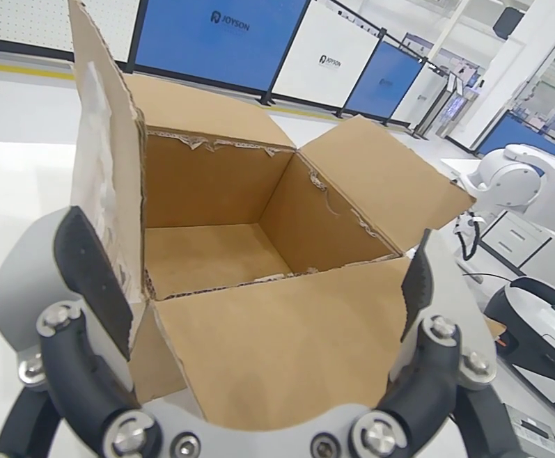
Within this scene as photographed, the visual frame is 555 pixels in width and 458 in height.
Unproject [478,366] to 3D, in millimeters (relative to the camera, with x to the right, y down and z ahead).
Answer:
(48, 33, 82)

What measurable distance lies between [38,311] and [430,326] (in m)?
0.099

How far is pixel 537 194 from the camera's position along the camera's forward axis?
53.7cm

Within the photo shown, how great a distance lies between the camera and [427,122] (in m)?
5.373

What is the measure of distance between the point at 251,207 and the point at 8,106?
176.5 cm

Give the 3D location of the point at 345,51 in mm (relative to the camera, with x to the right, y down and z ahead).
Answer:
(761, -1995, 3685)

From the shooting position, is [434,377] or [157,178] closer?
[434,377]

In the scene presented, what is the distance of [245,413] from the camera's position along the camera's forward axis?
0.166m

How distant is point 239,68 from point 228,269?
9.876 ft

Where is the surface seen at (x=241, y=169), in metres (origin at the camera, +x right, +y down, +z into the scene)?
(-0.053, -0.089, 0.491)

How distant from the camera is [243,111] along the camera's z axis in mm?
526

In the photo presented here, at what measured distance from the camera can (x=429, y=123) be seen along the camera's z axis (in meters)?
5.379

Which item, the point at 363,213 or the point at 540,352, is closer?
the point at 363,213

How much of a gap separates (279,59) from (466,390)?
359.7cm

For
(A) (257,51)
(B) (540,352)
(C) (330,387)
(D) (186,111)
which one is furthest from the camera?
(A) (257,51)

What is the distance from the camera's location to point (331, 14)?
323.4cm

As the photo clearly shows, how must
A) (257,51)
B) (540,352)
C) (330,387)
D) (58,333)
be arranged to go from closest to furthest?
(58,333) < (330,387) < (540,352) < (257,51)

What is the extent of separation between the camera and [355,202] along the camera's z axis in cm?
43.1

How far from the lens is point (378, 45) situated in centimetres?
388.1

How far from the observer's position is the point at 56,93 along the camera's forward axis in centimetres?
181.5

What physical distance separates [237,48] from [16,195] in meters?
2.919

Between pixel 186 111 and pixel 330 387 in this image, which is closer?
pixel 330 387

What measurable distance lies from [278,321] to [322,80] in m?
4.025
